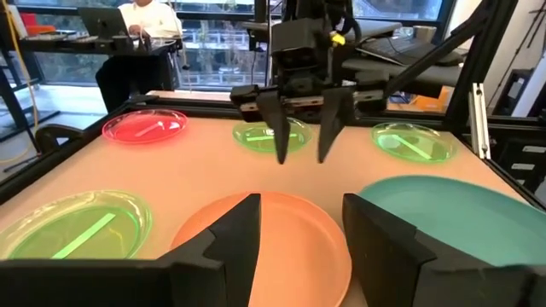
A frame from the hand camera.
### How far should the hand move laterally to line up with the blue plate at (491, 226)?
I'd say 25.7 cm to the right.

### With 40 cm more along my pointing direction, would I still be short of the blue plate?
Nope.

